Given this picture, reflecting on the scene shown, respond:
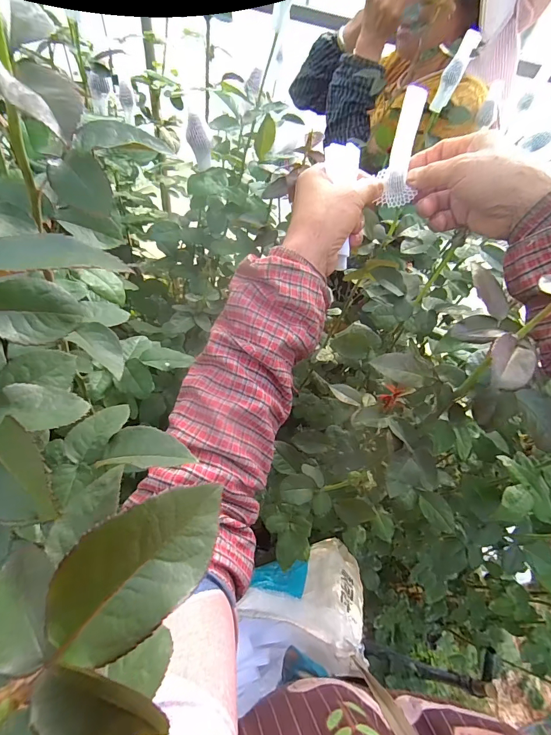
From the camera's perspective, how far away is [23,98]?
0.128 m

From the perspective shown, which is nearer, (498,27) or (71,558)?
(71,558)

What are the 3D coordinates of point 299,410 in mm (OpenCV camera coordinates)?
(45, 82, 680)

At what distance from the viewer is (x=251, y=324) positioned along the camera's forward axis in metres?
0.291

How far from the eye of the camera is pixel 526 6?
676 millimetres

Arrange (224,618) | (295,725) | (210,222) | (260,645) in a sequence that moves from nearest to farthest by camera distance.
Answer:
(224,618), (295,725), (260,645), (210,222)

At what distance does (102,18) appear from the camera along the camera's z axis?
0.793 meters

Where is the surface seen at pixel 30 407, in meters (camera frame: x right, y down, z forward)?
(-0.103, 0.017, 0.151)

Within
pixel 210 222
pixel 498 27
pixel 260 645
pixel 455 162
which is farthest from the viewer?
pixel 498 27

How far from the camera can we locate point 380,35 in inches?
25.69

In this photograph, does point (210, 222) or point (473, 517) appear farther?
point (210, 222)

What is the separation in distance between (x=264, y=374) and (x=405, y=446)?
14.8 cm

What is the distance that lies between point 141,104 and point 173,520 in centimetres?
89.9

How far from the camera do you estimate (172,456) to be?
0.704 feet

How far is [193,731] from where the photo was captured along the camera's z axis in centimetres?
16.6

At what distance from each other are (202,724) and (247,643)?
1.240 ft

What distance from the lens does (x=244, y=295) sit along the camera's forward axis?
29.9 centimetres

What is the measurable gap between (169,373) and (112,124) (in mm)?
184

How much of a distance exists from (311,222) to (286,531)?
366mm

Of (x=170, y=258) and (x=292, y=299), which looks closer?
(x=292, y=299)

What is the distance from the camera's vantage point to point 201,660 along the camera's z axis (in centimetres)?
19.1

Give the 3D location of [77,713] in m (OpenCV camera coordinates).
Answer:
(-0.051, 0.088, 0.092)

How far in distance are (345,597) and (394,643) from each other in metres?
0.522
